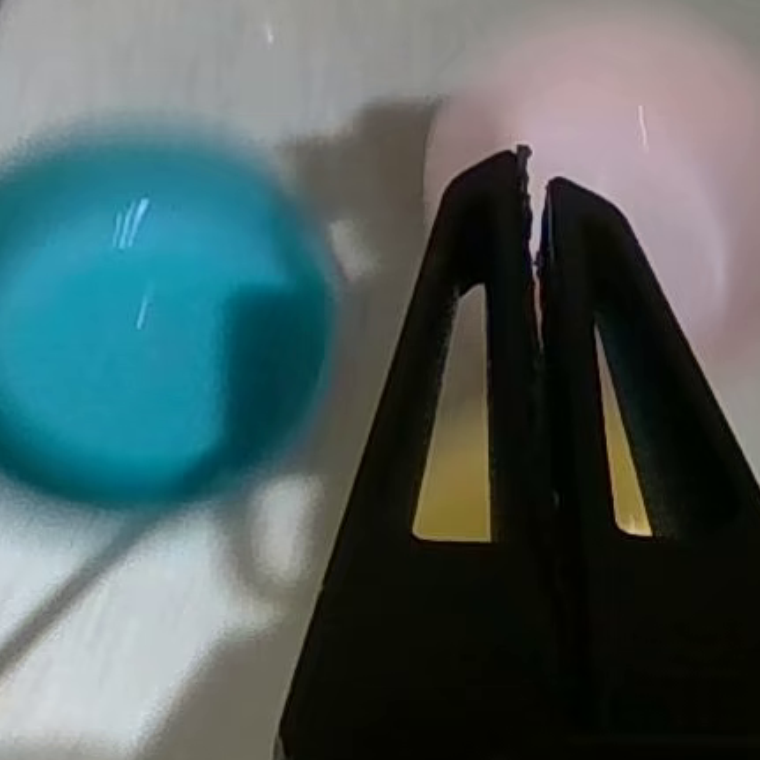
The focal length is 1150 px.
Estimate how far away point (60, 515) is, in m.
0.293
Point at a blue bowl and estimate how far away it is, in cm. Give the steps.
Location: (110, 304)
Endpoints: (119, 129), (119, 506)
Size in the image = 506 - 129 = 377 px
Physical size ≈ 10.3 cm
Depth = focal length × physical size / size in the image = 1150 × 10.3 / 377 = 31.4 cm
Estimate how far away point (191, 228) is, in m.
0.322
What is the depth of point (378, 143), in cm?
35.1
